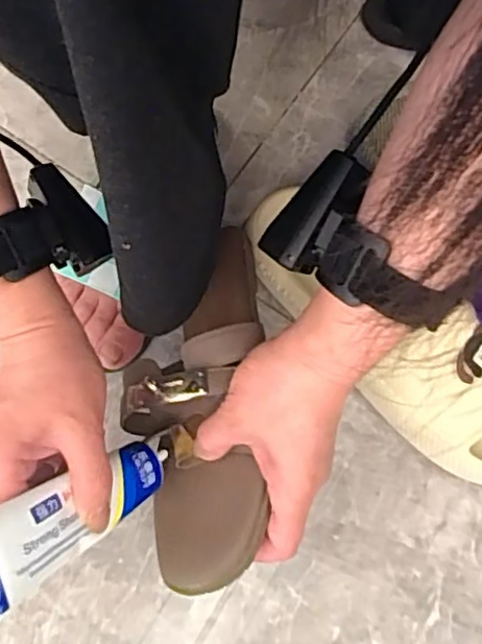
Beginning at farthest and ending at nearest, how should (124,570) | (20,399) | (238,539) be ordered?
(124,570)
(238,539)
(20,399)

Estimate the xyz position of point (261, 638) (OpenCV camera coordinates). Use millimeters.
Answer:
(9, 192, 432)

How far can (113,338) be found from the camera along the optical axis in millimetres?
435

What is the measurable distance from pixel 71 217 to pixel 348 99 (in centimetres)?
31.2

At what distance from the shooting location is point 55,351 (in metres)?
0.315

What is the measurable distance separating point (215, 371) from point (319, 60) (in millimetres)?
350

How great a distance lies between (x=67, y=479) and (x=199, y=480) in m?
0.081

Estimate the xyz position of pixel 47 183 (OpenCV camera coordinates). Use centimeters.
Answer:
(-11.8, -8.6, 35.0)

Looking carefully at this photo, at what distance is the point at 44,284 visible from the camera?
321 millimetres

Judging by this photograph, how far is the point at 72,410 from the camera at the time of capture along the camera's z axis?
30.8 centimetres

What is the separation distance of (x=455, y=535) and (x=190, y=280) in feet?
0.839

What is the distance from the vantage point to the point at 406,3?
0.539 m

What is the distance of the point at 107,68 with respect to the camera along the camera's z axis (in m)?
0.183

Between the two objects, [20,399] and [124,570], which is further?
[124,570]

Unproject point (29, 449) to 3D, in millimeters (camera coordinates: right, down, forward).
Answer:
(-106, 60, 308)

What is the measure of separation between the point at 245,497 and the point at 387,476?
151mm

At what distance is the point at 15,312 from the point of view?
312mm

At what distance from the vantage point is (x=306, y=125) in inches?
20.79

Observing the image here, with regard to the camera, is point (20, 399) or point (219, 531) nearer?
point (20, 399)

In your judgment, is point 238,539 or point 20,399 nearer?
point 20,399

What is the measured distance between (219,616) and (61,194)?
0.287m

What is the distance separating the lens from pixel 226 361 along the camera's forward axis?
368mm

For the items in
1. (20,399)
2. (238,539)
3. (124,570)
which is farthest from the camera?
(124,570)
